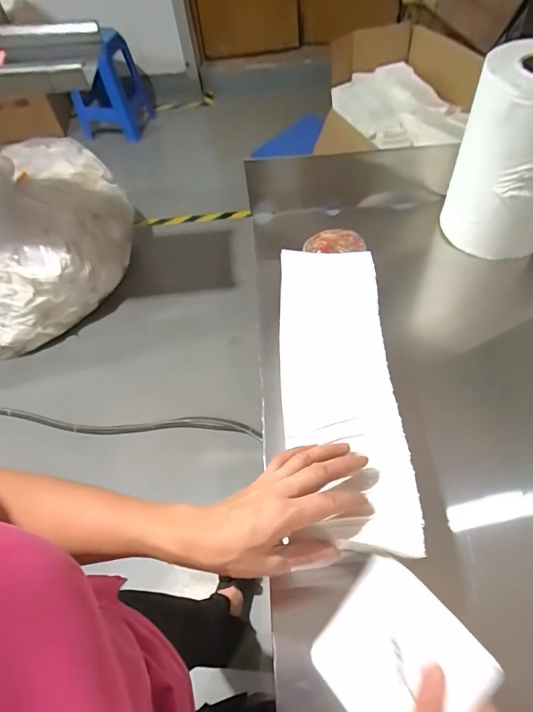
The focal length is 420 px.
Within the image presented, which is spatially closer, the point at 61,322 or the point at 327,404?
the point at 327,404

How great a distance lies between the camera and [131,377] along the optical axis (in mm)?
1882

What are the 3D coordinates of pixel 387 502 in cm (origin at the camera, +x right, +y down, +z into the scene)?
(10.6, 12.8, 33.9)

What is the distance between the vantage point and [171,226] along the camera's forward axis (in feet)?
8.464

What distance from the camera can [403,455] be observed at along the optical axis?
1.194 ft

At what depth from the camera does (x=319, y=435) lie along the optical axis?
38.5 cm

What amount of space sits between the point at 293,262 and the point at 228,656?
109.0 centimetres

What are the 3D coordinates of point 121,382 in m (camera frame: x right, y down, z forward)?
(-0.631, 0.133, 1.883)

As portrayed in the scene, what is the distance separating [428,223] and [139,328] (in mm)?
1433

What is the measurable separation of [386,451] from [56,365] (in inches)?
71.75

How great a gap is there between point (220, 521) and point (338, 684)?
0.608ft

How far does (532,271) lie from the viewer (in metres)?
0.720

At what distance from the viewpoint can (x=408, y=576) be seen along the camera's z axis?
31.4cm

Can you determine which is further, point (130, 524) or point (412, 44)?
point (412, 44)

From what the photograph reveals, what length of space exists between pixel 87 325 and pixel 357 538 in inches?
74.15

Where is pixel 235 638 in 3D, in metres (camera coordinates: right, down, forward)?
(-0.091, 0.802, 1.077)

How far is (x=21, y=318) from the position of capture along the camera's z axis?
176.7 cm

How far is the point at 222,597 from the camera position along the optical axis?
1087mm

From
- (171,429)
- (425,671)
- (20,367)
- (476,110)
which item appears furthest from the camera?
(20,367)

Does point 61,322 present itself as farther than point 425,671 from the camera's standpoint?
Yes

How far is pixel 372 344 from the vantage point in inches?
17.81

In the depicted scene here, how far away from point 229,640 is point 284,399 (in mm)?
1020

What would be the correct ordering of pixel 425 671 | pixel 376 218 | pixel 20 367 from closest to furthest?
pixel 425 671, pixel 376 218, pixel 20 367
